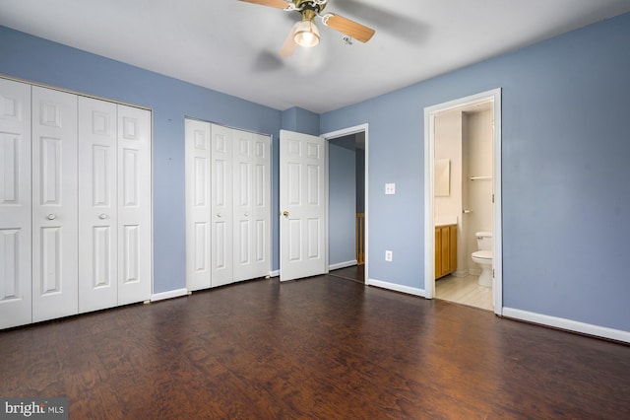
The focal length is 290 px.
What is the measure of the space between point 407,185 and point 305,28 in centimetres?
211

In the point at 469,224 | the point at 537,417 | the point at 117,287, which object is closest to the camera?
the point at 537,417

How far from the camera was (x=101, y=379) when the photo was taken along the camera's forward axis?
1.71 meters

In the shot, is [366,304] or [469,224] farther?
[469,224]

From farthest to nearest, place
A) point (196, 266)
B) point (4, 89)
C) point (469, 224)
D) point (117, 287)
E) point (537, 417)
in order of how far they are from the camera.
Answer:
point (469, 224)
point (196, 266)
point (117, 287)
point (4, 89)
point (537, 417)

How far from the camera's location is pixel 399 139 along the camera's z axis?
3.53 m

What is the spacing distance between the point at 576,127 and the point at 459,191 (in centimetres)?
200

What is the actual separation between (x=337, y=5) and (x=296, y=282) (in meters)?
3.14

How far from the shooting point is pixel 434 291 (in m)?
3.37

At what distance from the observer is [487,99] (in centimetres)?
283

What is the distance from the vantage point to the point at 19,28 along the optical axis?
2.37 meters

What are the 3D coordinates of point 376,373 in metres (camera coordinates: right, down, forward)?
(0.38, 1.00, 1.78)

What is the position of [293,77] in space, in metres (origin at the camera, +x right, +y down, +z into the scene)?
(-0.24, -1.48, 3.22)

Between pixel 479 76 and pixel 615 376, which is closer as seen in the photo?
pixel 615 376

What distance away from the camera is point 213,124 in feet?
11.9

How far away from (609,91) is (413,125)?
1609mm

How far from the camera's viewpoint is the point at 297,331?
2383mm

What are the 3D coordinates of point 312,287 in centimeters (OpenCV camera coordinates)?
(-3, 100, 373)

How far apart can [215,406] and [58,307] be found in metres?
2.11

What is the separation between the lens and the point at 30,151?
2.46m

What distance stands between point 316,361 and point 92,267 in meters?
2.35

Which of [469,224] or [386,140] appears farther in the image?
[469,224]

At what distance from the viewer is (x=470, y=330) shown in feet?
7.89
